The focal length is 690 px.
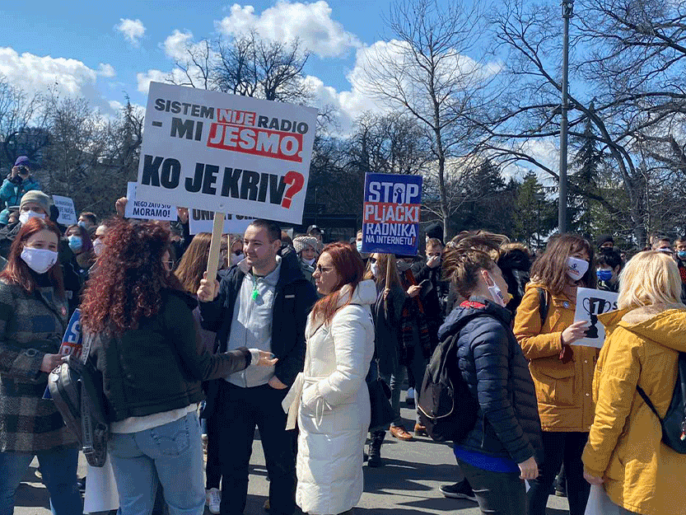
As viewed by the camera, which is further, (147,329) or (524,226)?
(524,226)

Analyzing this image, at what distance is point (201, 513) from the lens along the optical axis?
3.36 meters

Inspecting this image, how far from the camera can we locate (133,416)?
3.15 meters

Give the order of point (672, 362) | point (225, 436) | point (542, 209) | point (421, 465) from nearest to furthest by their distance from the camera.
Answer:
1. point (672, 362)
2. point (225, 436)
3. point (421, 465)
4. point (542, 209)

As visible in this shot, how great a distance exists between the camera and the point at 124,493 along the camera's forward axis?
327cm

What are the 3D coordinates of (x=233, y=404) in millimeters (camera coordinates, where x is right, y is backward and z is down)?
(-690, -4375, 924)

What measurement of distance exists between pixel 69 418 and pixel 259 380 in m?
1.40

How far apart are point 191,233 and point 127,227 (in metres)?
2.35

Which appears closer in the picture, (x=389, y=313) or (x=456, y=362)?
(x=456, y=362)

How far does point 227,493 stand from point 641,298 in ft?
9.07

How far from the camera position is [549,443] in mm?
4113

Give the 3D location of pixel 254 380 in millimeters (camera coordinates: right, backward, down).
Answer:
(-549, -4321, 765)

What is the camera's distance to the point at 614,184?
2342cm

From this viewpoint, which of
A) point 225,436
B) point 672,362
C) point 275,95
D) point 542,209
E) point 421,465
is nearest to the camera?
point 672,362

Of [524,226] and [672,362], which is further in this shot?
[524,226]

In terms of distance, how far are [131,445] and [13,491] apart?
35.5 inches

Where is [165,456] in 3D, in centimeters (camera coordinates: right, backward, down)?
(-82, -323, 93)

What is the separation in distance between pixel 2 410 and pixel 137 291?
3.56ft

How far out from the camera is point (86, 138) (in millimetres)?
39553

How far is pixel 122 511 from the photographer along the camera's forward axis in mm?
3298

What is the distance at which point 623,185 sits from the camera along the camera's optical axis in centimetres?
2255

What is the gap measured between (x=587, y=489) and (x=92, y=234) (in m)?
6.16

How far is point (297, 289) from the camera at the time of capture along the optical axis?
4.41 m
